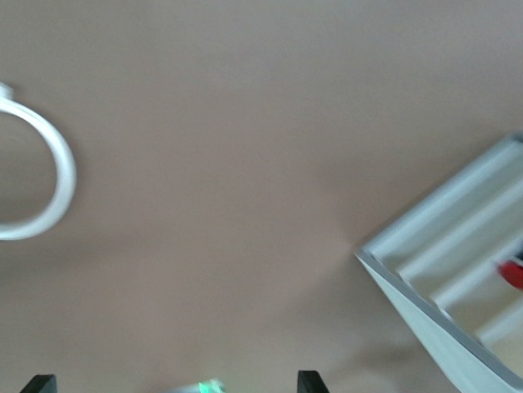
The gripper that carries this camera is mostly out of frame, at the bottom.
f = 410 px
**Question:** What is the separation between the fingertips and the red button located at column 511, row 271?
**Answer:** about 443 mm

